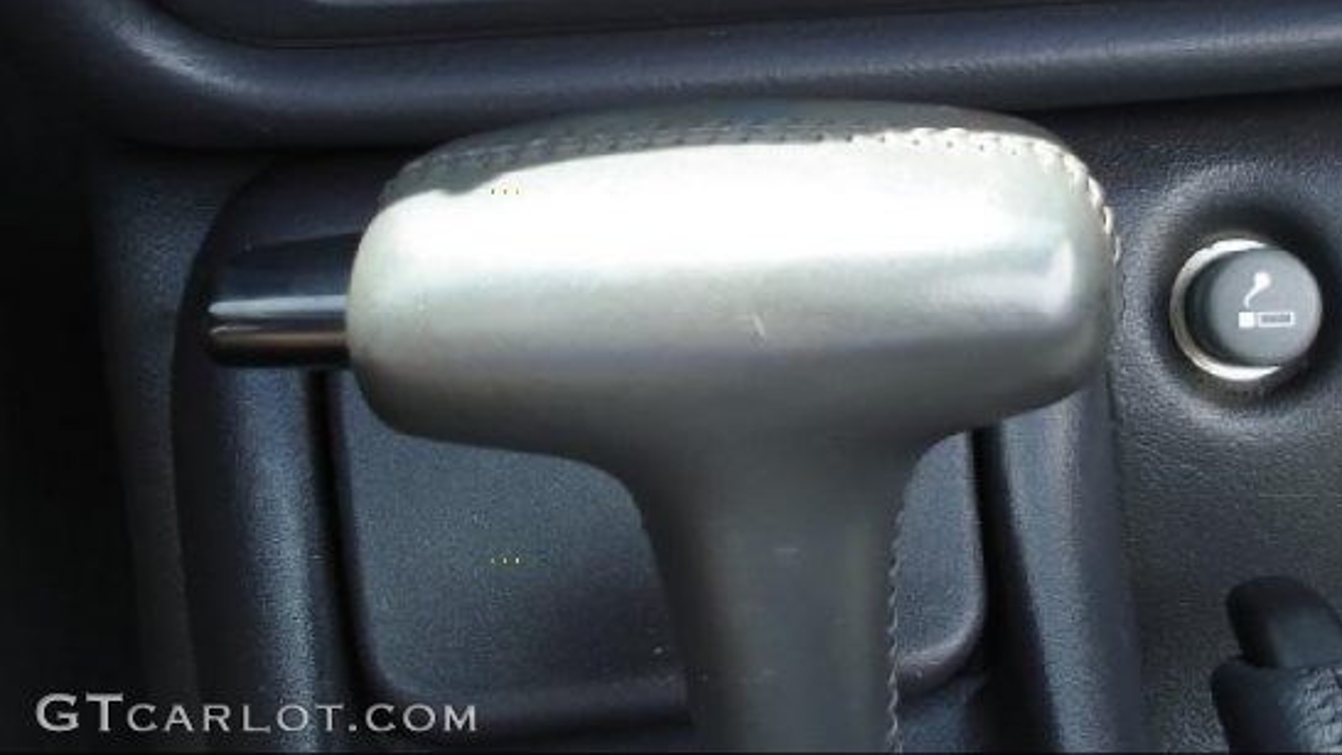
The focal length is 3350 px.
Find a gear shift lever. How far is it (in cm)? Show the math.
Pixel: (745, 350)
Opposite edges: (355, 291), (1085, 379)
Apparent size = √((1085 − 355)² + (379 − 291)²) = 735 px
Physical size ≈ 10.1 cm
Distance from the camera = focal length × physical size / apparent size = 3350 × 10.1 / 735 = 46.0 cm
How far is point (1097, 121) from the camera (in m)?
0.648
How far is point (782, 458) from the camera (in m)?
0.478
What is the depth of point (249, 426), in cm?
61.0
